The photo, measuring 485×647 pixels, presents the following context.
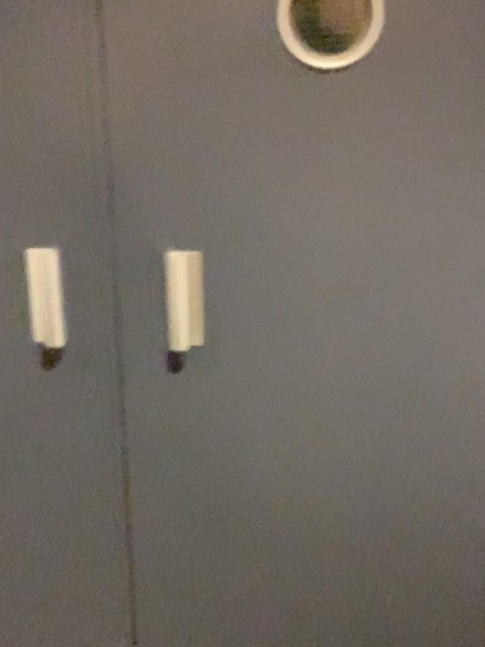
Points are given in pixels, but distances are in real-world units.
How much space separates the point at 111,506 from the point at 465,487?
2.63ft

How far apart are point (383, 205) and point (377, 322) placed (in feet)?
0.80

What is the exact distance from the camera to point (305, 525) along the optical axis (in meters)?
2.34

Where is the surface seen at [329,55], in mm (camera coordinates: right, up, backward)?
(170, 518, -2076)

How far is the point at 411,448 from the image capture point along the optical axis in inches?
89.7

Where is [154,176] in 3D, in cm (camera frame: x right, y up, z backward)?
(-18, 30, -216)

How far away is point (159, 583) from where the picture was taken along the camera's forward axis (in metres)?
2.41

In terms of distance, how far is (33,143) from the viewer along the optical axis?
2153mm

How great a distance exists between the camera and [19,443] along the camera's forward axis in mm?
2334

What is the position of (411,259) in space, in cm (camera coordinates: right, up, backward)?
(35, 13, -217)

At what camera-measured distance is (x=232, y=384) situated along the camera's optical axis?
2266 mm

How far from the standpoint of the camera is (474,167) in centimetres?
211

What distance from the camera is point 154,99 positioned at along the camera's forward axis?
2114 mm

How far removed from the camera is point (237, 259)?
7.19 ft
